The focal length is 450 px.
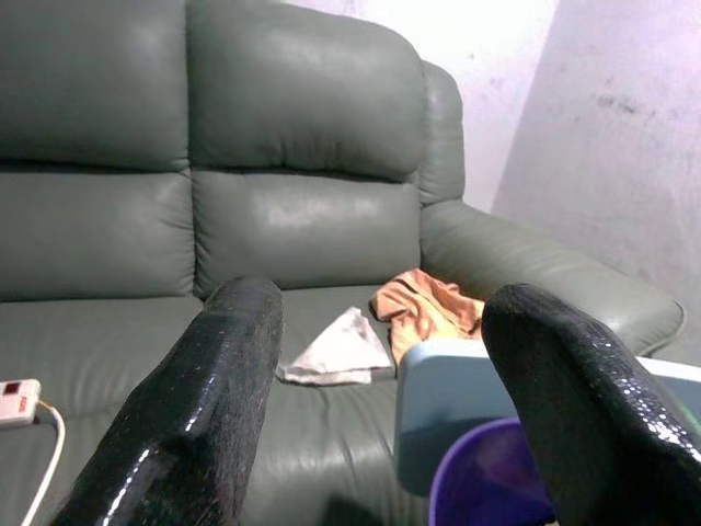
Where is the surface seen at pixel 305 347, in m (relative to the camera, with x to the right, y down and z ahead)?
(-0.085, 0.149, 0.769)

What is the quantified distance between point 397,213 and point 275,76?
16.02 inches

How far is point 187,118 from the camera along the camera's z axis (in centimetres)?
88.4

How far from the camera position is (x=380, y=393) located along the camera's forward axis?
2.258 feet

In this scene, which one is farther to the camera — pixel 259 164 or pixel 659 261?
pixel 659 261

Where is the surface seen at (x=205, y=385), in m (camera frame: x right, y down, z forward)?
(-0.020, 0.017, 0.061)

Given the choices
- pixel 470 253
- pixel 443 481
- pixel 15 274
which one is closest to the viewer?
pixel 443 481

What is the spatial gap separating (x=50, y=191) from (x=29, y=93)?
6.90 inches

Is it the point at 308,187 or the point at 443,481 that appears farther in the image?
the point at 308,187

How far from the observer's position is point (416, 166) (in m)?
1.115

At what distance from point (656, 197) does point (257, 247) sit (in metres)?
1.007

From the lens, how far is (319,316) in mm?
869

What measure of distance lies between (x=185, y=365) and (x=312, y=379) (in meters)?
0.661

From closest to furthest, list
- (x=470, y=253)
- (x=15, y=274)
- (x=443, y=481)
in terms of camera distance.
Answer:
(x=443, y=481)
(x=15, y=274)
(x=470, y=253)

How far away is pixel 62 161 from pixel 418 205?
78.2cm

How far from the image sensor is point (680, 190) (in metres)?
1.078

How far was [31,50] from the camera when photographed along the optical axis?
31.36 inches

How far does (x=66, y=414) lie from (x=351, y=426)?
1.216 feet

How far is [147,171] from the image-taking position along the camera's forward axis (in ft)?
2.918

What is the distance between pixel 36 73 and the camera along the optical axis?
2.624 ft

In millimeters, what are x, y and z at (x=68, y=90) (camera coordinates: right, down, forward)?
(-525, -315, 810)

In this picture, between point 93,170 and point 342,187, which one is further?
point 342,187

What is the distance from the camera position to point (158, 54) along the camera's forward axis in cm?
84.3
